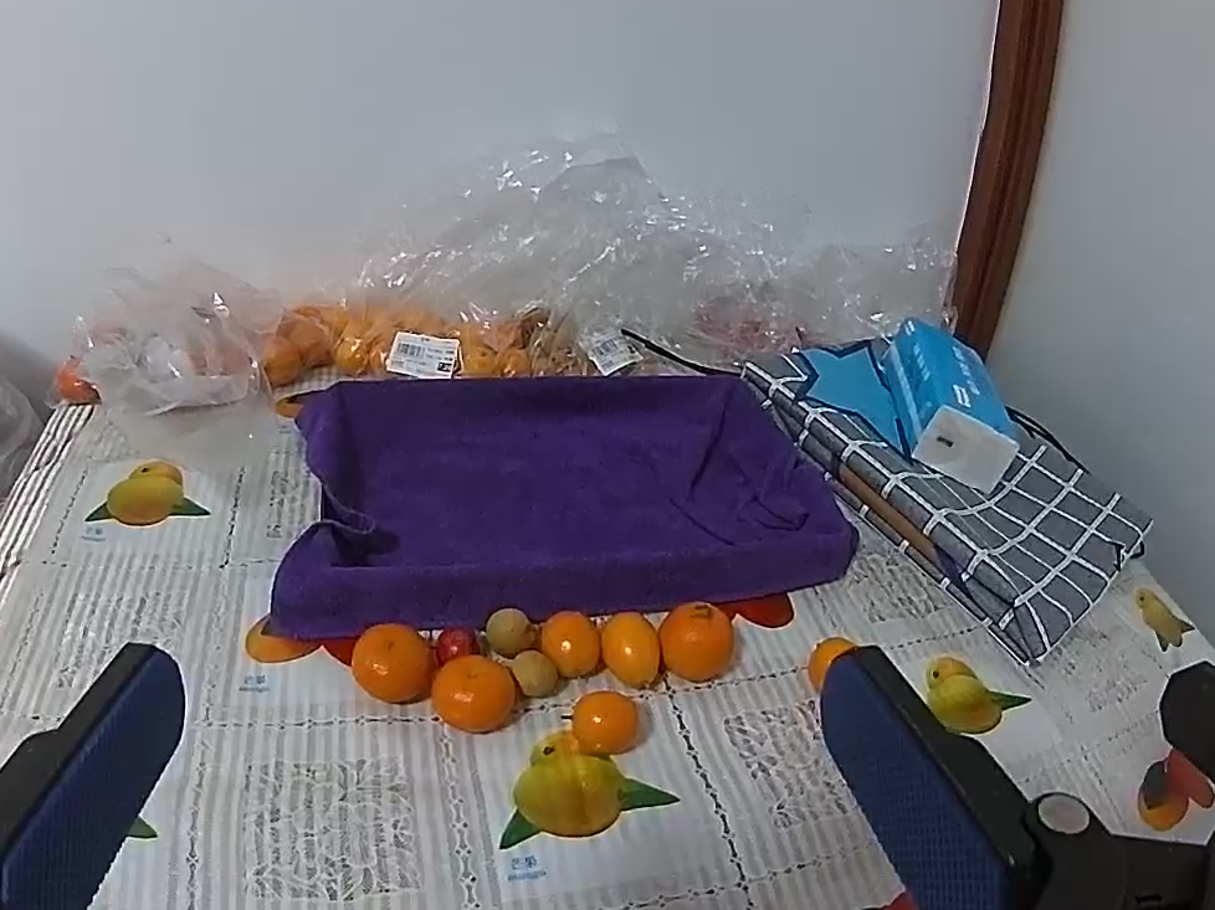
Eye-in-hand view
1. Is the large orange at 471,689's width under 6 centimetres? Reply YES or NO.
YES
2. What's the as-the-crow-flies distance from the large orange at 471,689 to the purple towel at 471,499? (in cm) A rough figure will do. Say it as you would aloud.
eighteen centimetres
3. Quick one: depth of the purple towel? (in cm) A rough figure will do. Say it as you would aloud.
fifty-one centimetres
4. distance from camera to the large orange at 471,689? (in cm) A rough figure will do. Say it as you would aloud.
thirty-five centimetres
